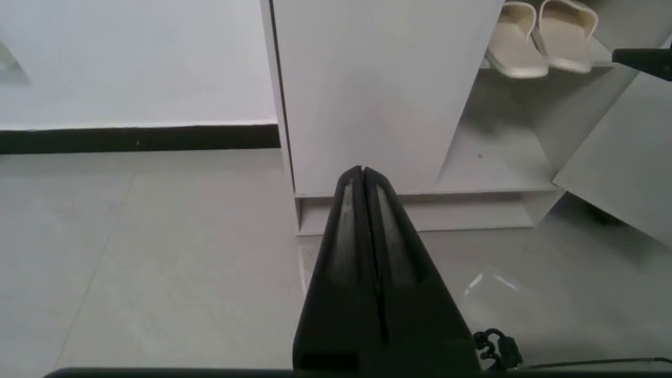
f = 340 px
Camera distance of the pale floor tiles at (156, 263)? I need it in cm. It's roughly 68.6 cm from the lens.
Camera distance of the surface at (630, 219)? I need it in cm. It's roughly 56.5 cm from the lens.
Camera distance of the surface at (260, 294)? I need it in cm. It's roughly 65.0 cm from the lens.
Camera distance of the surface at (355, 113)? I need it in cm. It's roughly 47.9 cm from the lens.
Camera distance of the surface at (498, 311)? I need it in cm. It's roughly 63.9 cm from the lens.
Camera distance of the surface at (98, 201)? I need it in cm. It's roughly 76.8 cm from the lens.
